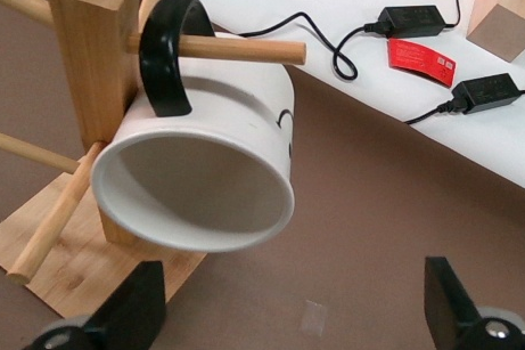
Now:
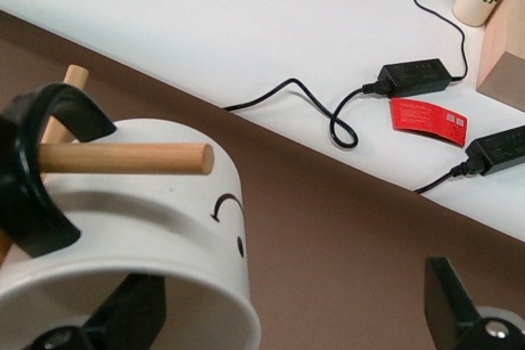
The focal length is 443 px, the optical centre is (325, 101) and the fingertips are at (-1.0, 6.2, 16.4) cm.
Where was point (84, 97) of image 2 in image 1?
[202, 7]
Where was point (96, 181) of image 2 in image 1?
[206, 70]
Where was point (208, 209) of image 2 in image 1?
[276, 115]
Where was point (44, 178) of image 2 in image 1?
[179, 61]
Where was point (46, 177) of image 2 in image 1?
[180, 60]
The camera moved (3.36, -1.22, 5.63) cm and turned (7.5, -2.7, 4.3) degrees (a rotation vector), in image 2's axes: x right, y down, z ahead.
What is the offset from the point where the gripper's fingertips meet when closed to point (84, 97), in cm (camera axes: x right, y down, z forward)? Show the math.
In image 1: (202, 7)
Lens distortion: small
With the camera's turn undone = (202, 7) rotated by (-7.5, 2.7, -4.3) degrees = (222, 75)
Parallax in x = 222 - 84 = 138 px
Pixels from centre = 222 - 325 = -103 px
Depth = (focal length * move right - pixels from centre * move ahead) / parallax = (443 * 3.36 - (-103) * 5.63) / 138 = (1488.48 - (-579.89)) / 138 = 2068.37 / 138 = 15.0 cm
Right of the camera = (x - centre x) * depth / focal length = (84 - 325) * 15.0 / 443 = -8.2 cm
Down from the camera = (y - centre y) * depth / focal length = (97 - 101) * 15.0 / 443 = -0.1 cm
Offset = (right, down, depth) - fingertips = (-8.2, -0.1, 15.0) - (-1.0, 6.2, 16.4) = (-7.2, -6.3, -1.4) cm
Between the fingers? no
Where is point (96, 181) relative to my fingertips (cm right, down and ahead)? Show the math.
In image 1: (206, 70)
Lens distortion: small
With the camera's turn undone = (206, 70) rotated by (-7.5, 2.7, -4.3) degrees = (228, 136)
Parallax in x = 228 - 96 = 132 px
Pixels from centre = 228 - 325 = -97 px
Depth = (focal length * move right - pixels from centre * move ahead) / parallax = (443 * 3.36 - (-97) * 5.63) / 132 = (1488.48 - (-546.11)) / 132 = 2034.59 / 132 = 15.4 cm
Right of the camera = (x - centre x) * depth / focal length = (96 - 325) * 15.4 / 443 = -8.0 cm
Down from the camera = (y - centre y) * depth / focal length = (181 - 101) * 15.4 / 443 = 2.8 cm
Offset = (right, down, depth) - fingertips = (-8.0, 2.8, 15.4) - (-1.0, 6.2, 16.4) = (-7.0, -3.4, -1.0) cm
Between the fingers? no
